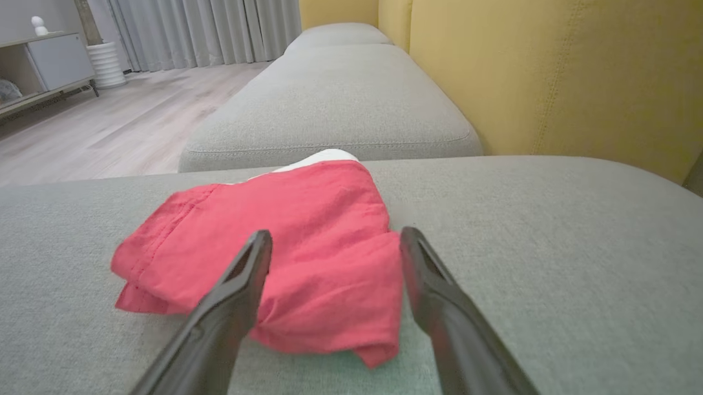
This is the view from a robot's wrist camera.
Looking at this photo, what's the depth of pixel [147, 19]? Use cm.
309.6 cm

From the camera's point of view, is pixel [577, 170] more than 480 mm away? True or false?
false

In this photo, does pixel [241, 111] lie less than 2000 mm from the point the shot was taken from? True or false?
true

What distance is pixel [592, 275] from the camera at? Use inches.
8.4 in

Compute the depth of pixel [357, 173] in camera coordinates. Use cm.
26.2 cm

